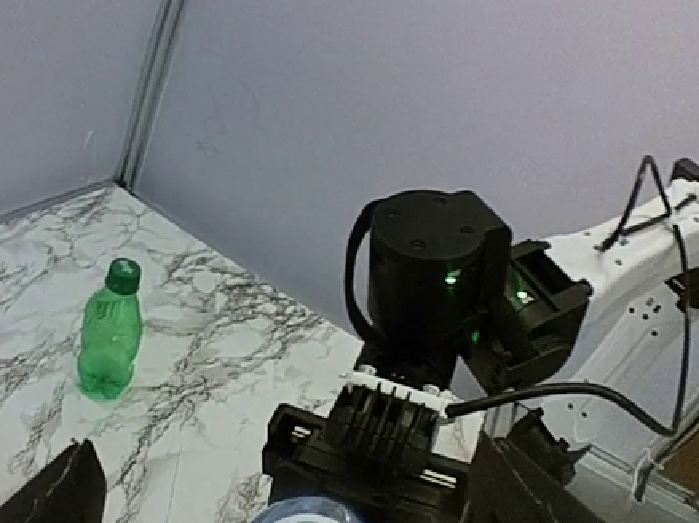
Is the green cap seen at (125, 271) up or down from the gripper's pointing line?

down

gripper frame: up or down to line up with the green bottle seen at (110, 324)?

down

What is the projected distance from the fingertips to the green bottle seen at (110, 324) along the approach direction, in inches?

12.6 in

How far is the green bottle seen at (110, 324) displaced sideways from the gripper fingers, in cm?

left 16.3 cm

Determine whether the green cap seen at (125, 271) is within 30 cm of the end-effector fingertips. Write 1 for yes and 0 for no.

0

